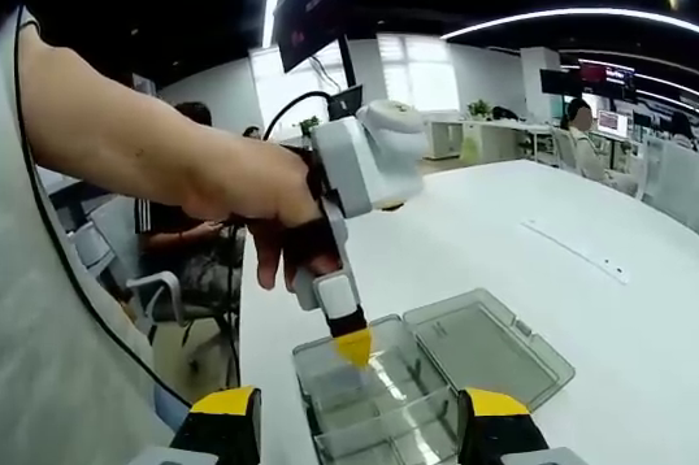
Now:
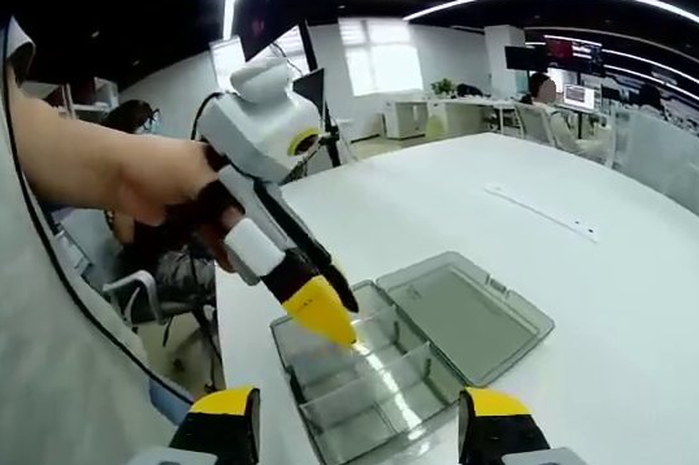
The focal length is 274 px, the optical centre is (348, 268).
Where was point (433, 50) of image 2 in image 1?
[469, 70]
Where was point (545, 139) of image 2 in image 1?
[574, 167]
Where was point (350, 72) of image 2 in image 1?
[388, 88]
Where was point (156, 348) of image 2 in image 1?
[175, 349]
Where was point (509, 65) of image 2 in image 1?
[544, 89]
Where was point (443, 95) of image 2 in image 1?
[479, 117]
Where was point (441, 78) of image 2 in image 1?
[477, 99]
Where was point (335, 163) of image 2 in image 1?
hidden
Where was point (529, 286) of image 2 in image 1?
[555, 328]
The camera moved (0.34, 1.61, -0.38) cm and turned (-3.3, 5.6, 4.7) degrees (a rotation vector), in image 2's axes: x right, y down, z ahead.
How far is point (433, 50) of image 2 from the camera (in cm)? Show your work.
Match in image 1: (469, 70)
Lens distortion: too large to triangulate
Estimated depth ≈ 398.6 cm
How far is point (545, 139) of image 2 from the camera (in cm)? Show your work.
Match in image 1: (574, 167)
Lens distortion: too large to triangulate
Estimated depth ≈ 145.3 cm
